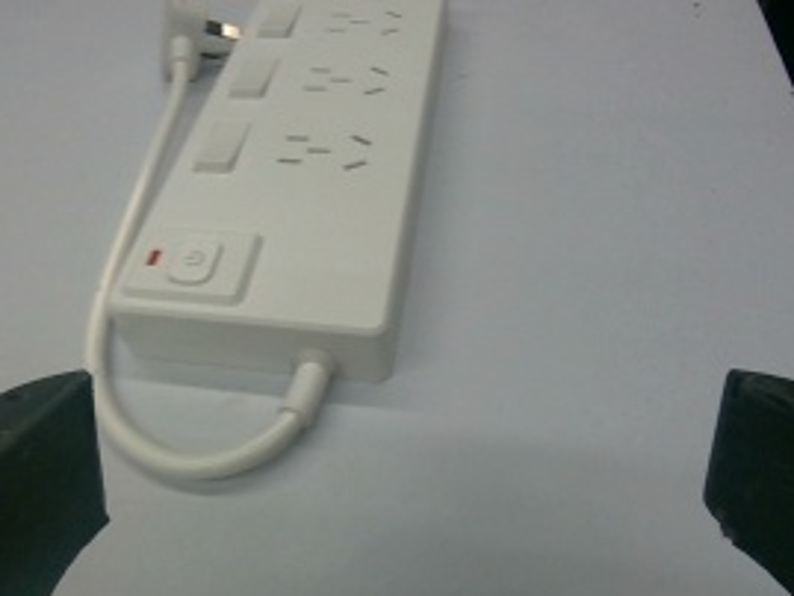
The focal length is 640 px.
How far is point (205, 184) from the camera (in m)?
0.220
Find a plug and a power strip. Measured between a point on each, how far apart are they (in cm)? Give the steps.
Plug: pixel (202, 36), depth ≈ 28.4 cm
Power strip: pixel (261, 278), depth ≈ 19.2 cm
Gap in the image plane ≈ 12.4 cm
Depth gap = 28.4 − 19.2 = 9.2 cm
Distance = √(gap in the image plane² + depth gap²) = √(12.4² + 9.2²) = 15.4 cm
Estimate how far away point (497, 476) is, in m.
0.176
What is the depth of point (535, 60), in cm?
29.3
